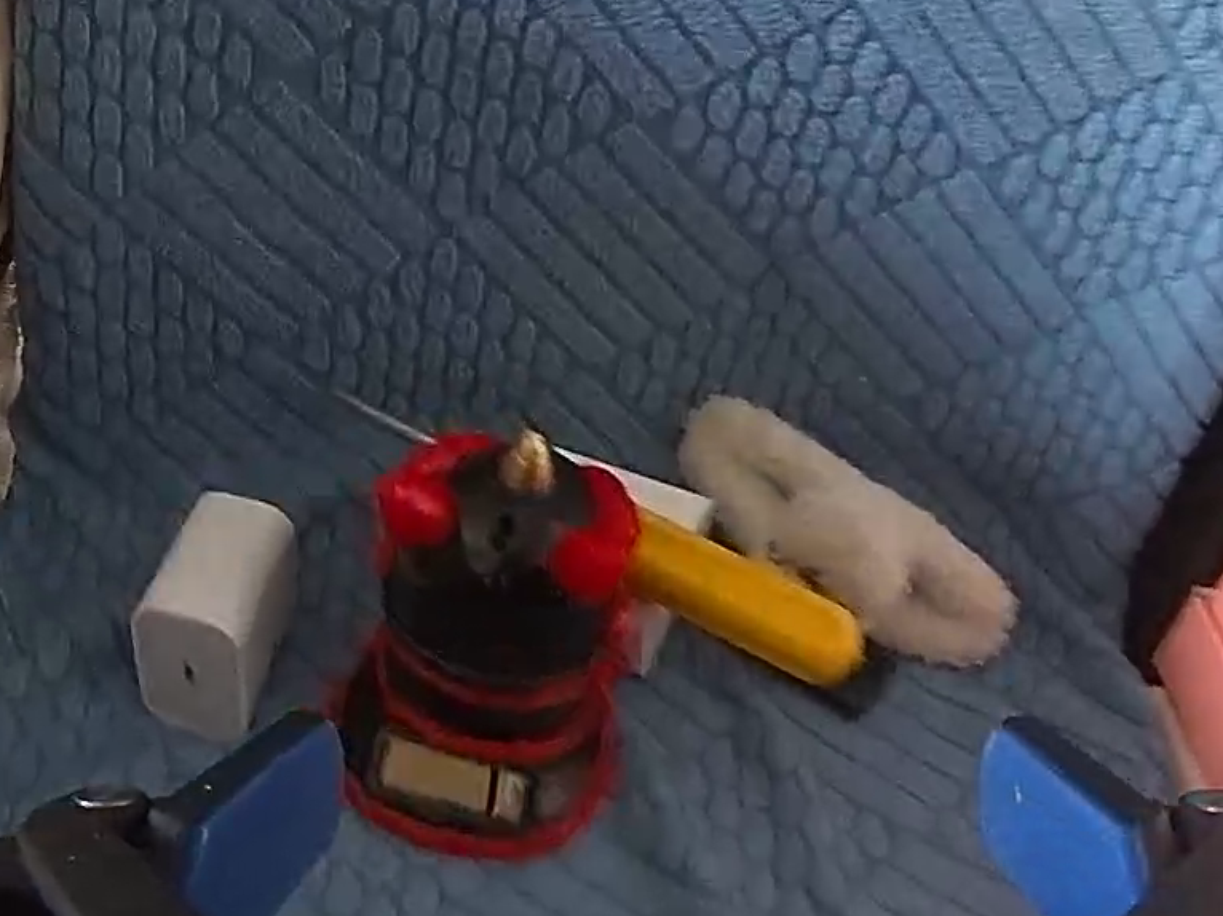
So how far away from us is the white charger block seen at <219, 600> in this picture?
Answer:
26.4 centimetres
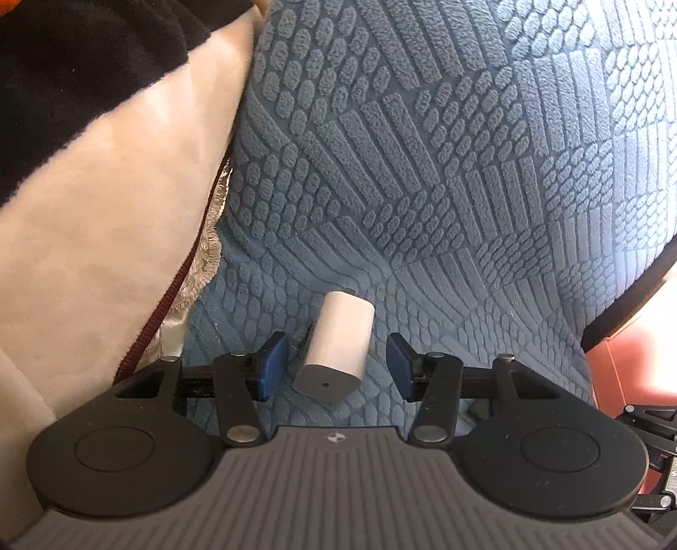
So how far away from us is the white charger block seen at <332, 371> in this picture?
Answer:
13.4 centimetres
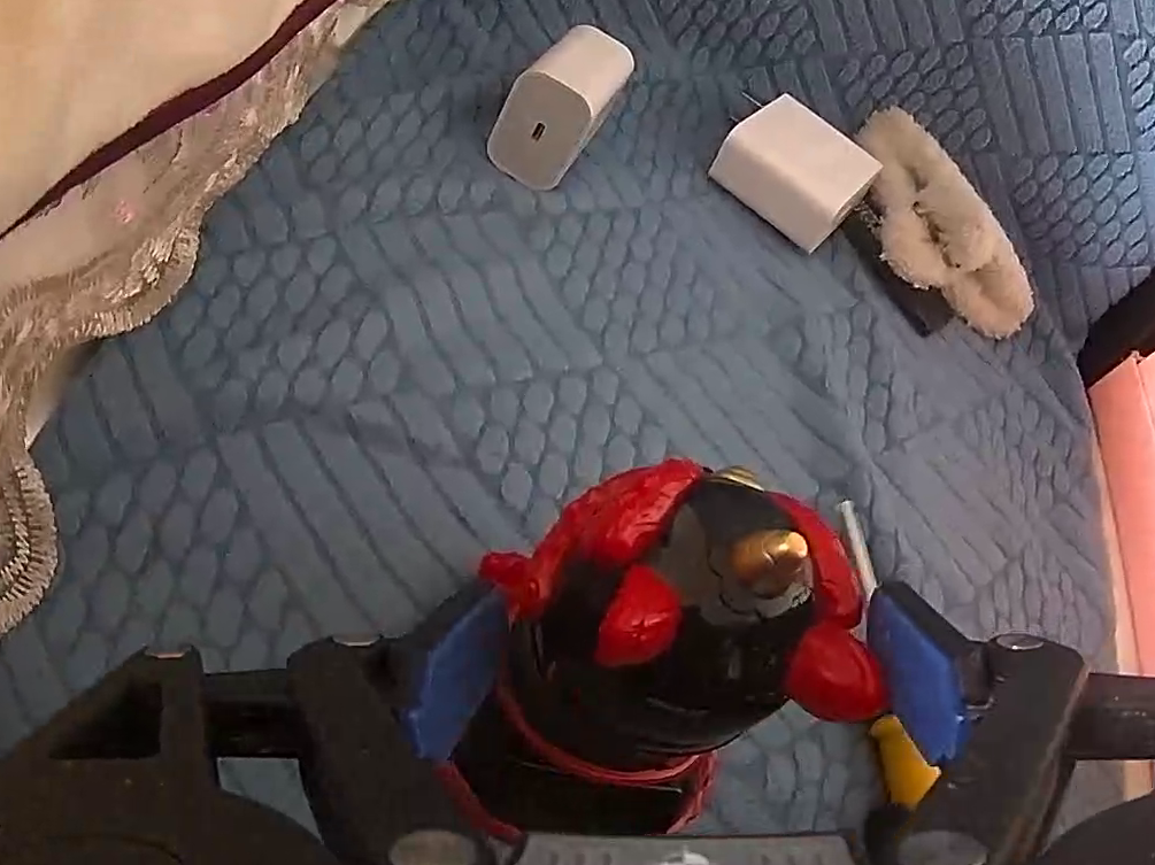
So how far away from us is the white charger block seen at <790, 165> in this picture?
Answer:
32.2 centimetres
